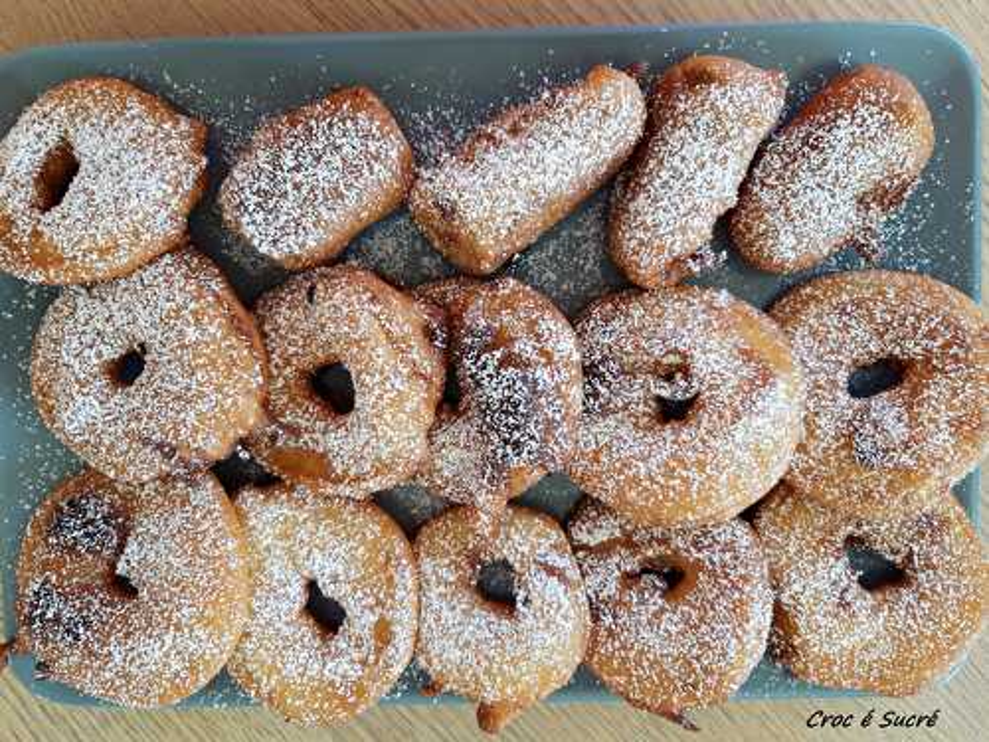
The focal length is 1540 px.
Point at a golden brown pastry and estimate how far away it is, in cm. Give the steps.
Pixel: (499, 392)
Edge pixels: (495, 527), (505, 278)
Apparent size = √((505 - 495)² + (527 - 278)²) = 249 px
Actual size ≈ 8.3 cm
Distance = focal length · actual size / apparent size = 1540 · 8.3 / 249 = 51.3 cm
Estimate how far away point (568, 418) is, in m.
0.51
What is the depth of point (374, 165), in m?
0.52
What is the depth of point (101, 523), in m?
0.54
